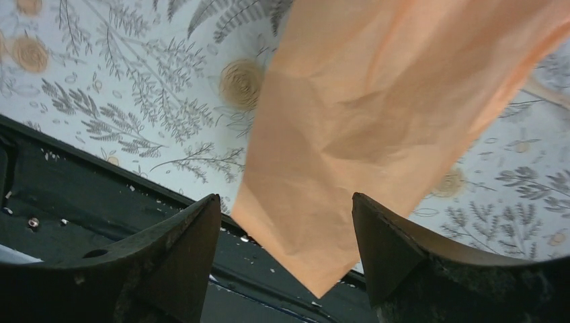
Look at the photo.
Question: What is the distance between the camera and the spot at pixel (378, 73)?
(A) 25.3 in (B) 7.2 in (C) 13.5 in
Answer: B

Question: What is the distance between the camera and the spot at pixel (448, 40)?
(A) 66.4 in (B) 30.6 in (C) 14.1 in (D) 6.5 in
Answer: D

Question: What is the distance between the camera and the spot at pixel (234, 229)?
(A) 18.0 in (B) 6.4 in (C) 30.2 in (D) 10.8 in
Answer: D

